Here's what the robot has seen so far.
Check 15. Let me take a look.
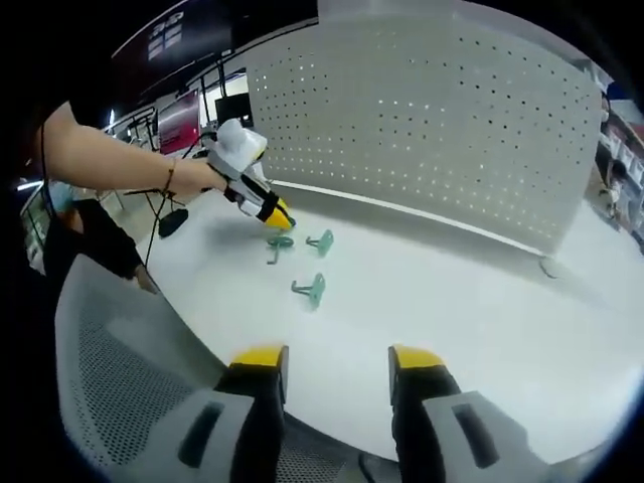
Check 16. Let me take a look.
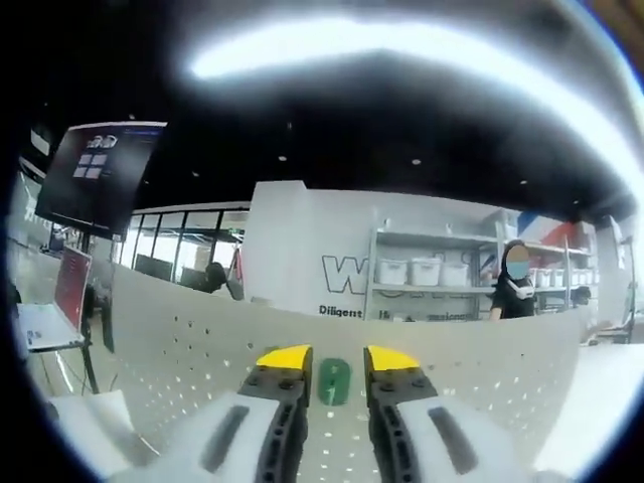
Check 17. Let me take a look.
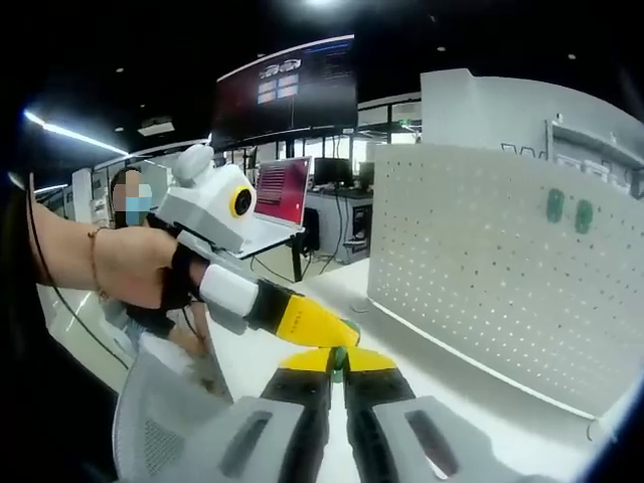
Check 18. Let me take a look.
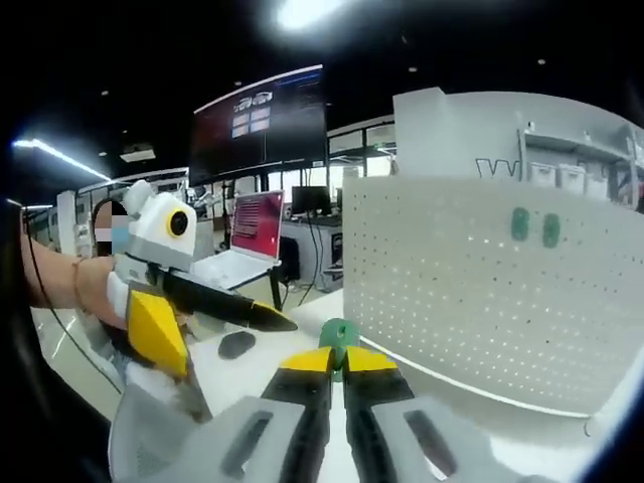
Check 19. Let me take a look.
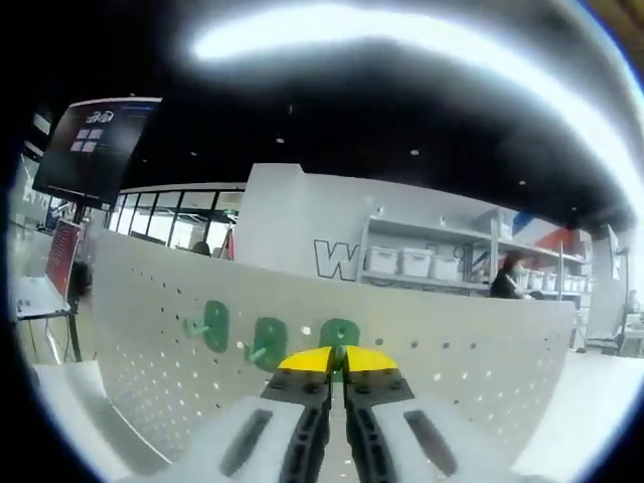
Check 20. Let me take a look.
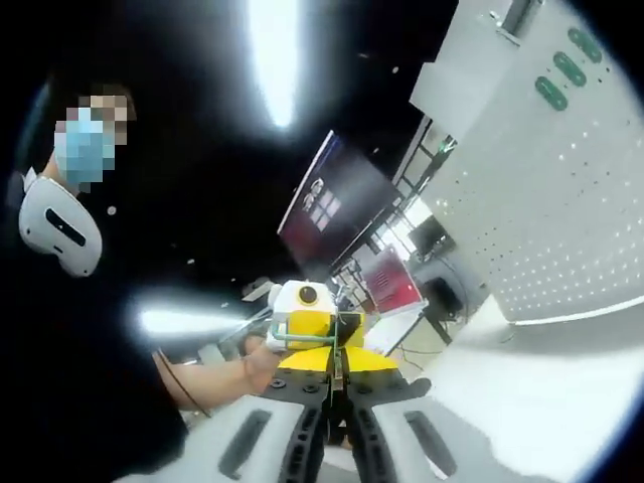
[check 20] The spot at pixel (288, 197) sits 323.4 centimeters from the camera.
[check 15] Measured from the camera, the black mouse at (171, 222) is 40.1 centimeters away.
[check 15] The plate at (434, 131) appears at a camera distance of 27.5 centimeters.
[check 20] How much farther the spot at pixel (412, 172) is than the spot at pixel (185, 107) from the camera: 308.5 centimeters.
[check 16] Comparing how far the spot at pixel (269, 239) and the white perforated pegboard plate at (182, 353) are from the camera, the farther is the spot at pixel (269, 239).
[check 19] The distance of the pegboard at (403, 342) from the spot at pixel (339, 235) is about 256.0 centimeters.
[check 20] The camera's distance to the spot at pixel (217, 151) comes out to 183.9 centimeters.
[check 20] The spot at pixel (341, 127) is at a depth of 253.2 centimeters.
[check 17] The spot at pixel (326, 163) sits 288.4 centimeters from the camera.
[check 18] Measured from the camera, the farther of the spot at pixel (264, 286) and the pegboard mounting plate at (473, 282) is the spot at pixel (264, 286).
